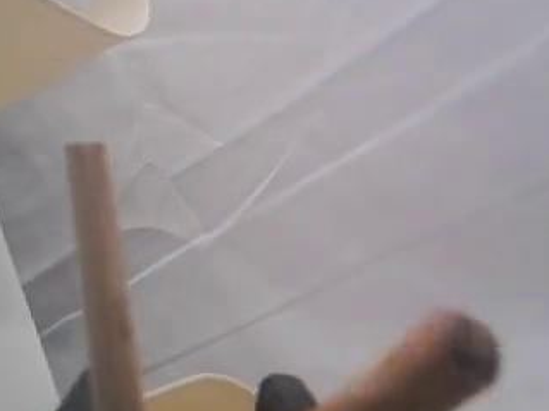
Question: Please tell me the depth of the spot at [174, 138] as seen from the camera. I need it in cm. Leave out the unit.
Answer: 53.8

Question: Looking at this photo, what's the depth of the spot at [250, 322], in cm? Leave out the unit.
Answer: 52.0

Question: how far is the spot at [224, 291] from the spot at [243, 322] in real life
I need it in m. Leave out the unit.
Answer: 0.023

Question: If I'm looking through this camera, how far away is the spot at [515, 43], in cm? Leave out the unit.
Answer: 44.8

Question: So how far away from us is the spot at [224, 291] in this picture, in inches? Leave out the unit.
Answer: 20.8

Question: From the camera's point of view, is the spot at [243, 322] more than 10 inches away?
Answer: yes

